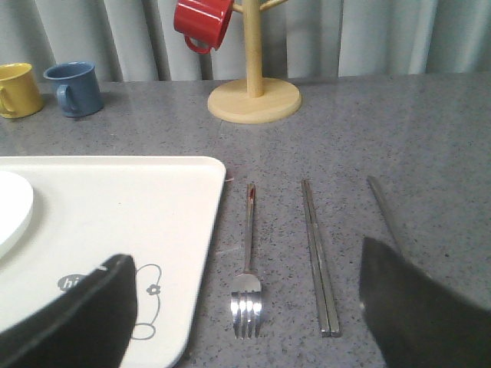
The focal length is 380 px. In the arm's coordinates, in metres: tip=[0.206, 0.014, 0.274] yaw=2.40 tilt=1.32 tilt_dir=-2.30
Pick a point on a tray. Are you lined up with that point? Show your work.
Tray: pixel (149, 207)
Spot straight below the gripper: below the picture
Error right in the picture ≈ -0.121 m
Error up in the picture ≈ 0.236 m
Picture right, in the arm's axes = (cos(yaw), sin(yaw)) = (cos(2.40), sin(2.40)) = (-0.737, 0.675)
Picture up, in the arm's axes = (-sin(yaw), cos(yaw)) = (-0.675, -0.737)
Move = error right * picture right + error up * picture up = -0.121 * (-0.737, 0.675) + 0.236 * (-0.675, -0.737) = (-0.070, -0.256) m
Goal = tip + move = (0.206, 0.014) + (-0.070, -0.256) = (0.136, -0.242) m
Length of the move = sqrt((-0.070)^2 + (-0.256)^2) = 0.265 m
Lined up (within 0.02 m)? 0.265 >= 0.02, so no
